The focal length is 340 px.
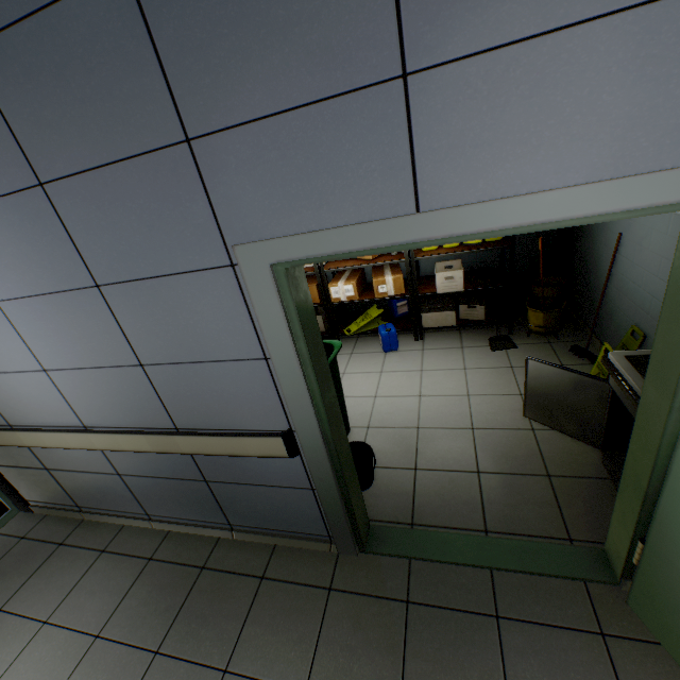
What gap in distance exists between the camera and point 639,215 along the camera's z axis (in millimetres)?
1072

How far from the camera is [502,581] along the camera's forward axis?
206 cm

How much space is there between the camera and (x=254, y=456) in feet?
6.71

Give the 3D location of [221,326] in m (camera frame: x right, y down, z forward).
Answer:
(-0.59, -0.07, 1.69)

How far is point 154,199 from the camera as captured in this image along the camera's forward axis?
1.44 m

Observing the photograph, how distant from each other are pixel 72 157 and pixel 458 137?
1.55 meters

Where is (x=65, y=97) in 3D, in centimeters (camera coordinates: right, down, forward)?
(-107, -94, 132)

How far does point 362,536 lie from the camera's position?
2.32 meters

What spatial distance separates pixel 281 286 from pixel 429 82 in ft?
2.94

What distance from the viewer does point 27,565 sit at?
2.86m

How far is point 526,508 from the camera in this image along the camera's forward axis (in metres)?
2.42

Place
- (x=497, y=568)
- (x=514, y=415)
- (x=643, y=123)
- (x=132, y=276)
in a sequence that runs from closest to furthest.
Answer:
(x=643, y=123) < (x=132, y=276) < (x=497, y=568) < (x=514, y=415)

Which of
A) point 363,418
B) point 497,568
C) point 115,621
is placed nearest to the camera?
point 497,568

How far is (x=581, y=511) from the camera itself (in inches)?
91.5

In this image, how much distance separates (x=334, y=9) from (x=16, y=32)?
120cm

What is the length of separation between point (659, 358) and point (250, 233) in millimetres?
1768

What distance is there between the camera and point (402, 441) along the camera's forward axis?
322cm

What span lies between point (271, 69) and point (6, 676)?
3716mm

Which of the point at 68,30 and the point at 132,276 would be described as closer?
the point at 68,30

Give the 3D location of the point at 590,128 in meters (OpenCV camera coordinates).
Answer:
(0.74, -0.62, 1.00)

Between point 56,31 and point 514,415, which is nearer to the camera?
point 56,31

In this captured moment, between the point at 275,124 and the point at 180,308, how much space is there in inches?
38.2
